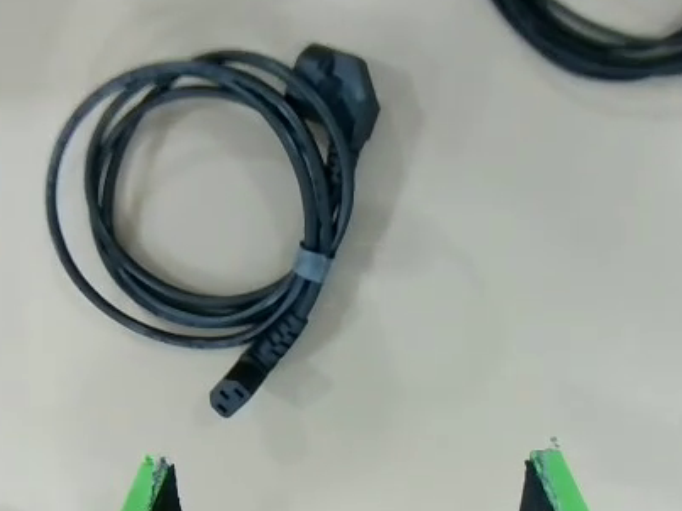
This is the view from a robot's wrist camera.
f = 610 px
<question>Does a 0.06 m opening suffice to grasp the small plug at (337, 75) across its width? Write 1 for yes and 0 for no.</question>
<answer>1</answer>
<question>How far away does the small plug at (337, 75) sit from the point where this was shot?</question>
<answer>0.264 m</answer>
